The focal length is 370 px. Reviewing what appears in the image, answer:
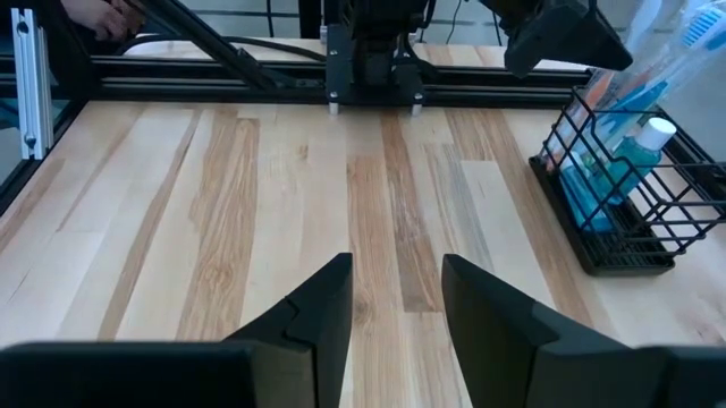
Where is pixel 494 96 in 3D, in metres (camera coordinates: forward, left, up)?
(0.493, -0.176, 0.146)

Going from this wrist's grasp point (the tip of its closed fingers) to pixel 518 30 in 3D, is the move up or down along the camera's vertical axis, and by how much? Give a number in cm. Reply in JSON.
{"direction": "up", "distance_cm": 14.0}

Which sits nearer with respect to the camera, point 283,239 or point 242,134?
point 283,239

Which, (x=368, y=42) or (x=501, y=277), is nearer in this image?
(x=501, y=277)

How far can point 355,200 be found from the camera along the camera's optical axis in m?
0.377

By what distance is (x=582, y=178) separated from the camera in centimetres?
35.7

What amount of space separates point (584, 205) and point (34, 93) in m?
0.567

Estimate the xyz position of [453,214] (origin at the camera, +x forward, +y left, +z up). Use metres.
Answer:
(0.373, -0.091, -0.010)

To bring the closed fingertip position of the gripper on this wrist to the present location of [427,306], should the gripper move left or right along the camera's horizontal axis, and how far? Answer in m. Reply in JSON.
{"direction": "right", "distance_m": 0.043}

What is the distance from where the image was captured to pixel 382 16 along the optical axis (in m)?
0.395

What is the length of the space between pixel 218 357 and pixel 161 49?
2.032ft

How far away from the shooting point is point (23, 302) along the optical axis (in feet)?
0.937

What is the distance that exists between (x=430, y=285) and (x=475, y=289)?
0.248 metres

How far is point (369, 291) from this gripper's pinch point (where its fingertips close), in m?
0.210

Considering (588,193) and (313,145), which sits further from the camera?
(313,145)

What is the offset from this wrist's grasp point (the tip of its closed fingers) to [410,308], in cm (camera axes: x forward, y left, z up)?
(19.5, -2.8, -6.7)

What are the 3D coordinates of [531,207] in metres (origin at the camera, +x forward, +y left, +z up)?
(0.385, -0.177, -0.003)

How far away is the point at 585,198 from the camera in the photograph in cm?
34.7

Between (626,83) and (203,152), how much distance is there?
42.1 centimetres

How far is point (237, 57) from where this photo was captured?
43.2 centimetres

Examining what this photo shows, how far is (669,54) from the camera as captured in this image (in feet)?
0.957

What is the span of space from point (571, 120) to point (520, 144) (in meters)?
0.094

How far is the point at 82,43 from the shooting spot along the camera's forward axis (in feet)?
1.385

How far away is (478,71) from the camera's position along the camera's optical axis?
1.705 ft

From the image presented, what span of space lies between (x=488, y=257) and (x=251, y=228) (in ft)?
0.733

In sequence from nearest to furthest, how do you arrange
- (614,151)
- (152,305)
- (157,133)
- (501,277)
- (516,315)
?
(516,315) < (152,305) < (501,277) < (614,151) < (157,133)

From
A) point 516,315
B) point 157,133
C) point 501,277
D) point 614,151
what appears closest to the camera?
point 516,315
